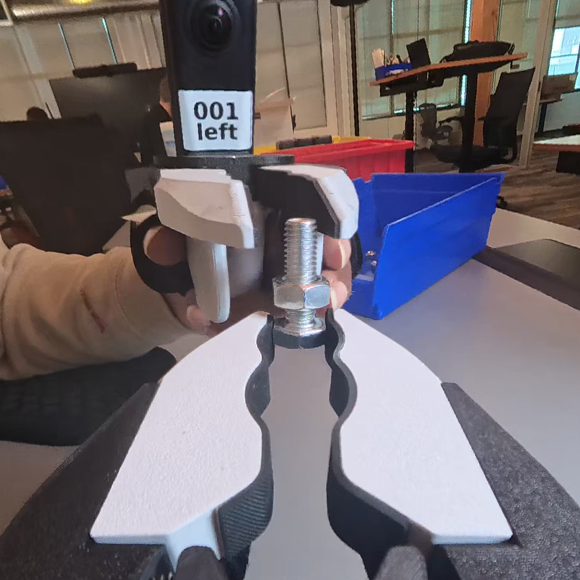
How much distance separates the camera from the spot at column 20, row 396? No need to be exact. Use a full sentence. Relative to the camera, the spot at column 20, row 396 sits at a depth of 33cm.
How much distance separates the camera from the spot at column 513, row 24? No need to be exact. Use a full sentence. Relative to the camera, the spot at column 513, row 24 sits at a depth of 540cm.
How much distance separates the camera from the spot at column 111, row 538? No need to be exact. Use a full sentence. Relative to the camera, the spot at column 111, row 538 sits at a depth of 6cm.
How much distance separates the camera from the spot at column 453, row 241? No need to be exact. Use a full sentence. Relative to the camera, the spot at column 453, row 241 sits at a depth of 49cm.
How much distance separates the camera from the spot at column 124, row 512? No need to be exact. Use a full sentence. Relative to the camera, the spot at column 124, row 512 sits at a depth of 6cm.
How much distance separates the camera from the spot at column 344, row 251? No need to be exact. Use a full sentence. Relative to the camera, the spot at column 344, row 251 sits at a depth of 17cm.
